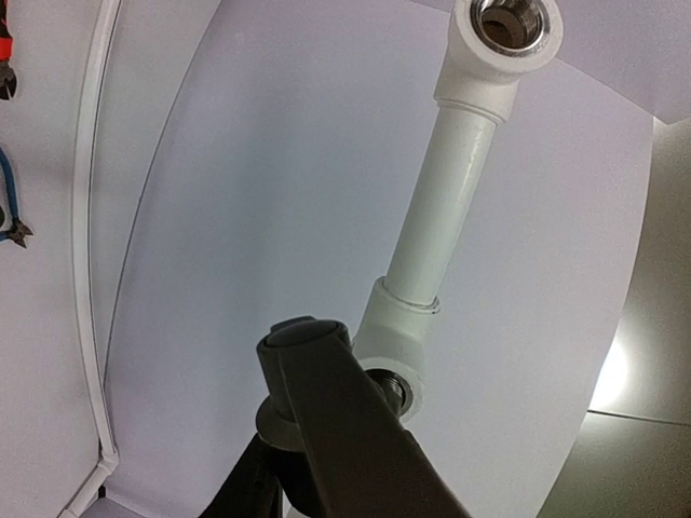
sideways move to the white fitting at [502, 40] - 5.7 centimeters to the right
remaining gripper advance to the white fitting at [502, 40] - 6.2 centimeters
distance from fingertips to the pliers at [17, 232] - 40.8 centimeters
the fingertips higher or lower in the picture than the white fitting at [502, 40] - lower
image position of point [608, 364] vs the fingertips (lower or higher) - higher
